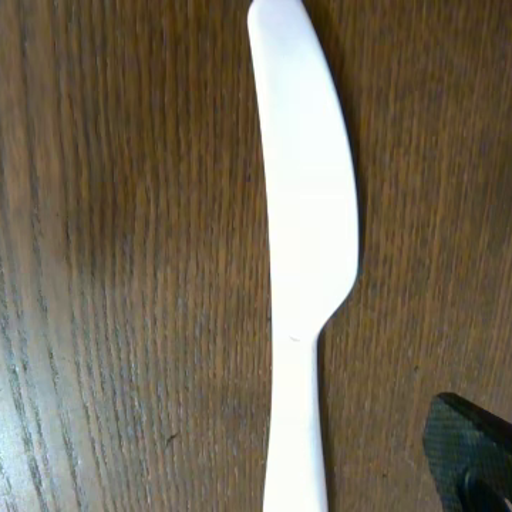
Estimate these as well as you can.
fingertip distance (the white plastic knife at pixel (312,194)) - 6 centimeters.
